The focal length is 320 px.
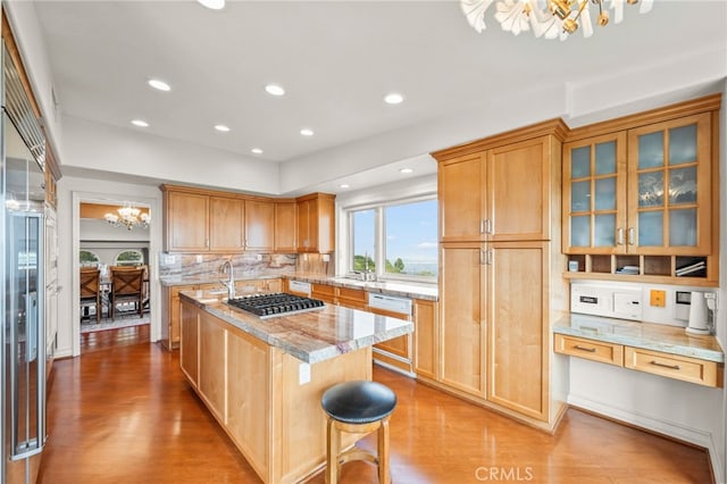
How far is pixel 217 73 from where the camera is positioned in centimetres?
238

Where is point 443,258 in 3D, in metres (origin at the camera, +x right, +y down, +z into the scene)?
(0.76, 0.16, 3.06)

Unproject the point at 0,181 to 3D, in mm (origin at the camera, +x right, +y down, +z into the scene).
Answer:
(-1269, -212, 1125)

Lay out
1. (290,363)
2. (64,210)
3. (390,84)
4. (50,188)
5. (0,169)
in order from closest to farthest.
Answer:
(0,169), (290,363), (390,84), (50,188), (64,210)

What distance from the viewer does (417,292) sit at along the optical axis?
3.30m

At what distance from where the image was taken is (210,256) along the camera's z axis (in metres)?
5.12

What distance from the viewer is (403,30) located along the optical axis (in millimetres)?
1873

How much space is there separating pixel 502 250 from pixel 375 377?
1881 mm

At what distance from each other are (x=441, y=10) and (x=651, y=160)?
6.16 feet

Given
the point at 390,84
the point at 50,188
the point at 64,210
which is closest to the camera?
the point at 390,84

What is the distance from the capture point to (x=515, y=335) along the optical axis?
8.47 ft

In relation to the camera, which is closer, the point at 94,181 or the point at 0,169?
the point at 0,169

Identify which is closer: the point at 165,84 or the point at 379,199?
the point at 165,84

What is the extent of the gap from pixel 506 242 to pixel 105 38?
3.11m

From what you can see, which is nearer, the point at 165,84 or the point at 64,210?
the point at 165,84

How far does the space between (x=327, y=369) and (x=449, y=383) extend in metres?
1.50

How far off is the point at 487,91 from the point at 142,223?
8630 mm

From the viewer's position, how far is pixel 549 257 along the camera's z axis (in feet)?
7.89

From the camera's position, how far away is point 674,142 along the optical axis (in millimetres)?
2223

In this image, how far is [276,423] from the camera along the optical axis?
1748 mm

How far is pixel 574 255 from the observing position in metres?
2.75

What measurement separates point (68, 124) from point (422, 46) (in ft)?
11.9

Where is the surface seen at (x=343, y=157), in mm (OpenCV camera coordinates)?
(-246, -1048, 3984)
